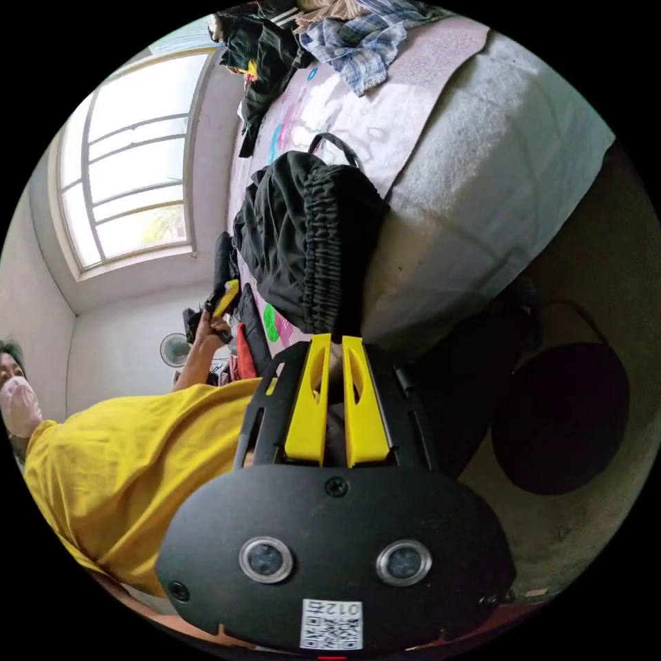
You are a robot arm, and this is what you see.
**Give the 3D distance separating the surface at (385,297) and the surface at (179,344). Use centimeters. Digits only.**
145

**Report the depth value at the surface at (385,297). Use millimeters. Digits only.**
188

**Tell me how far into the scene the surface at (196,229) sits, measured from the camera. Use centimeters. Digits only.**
185

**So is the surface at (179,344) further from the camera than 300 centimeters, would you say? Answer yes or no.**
no

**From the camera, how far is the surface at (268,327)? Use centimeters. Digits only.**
57

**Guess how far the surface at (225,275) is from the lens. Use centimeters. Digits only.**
116

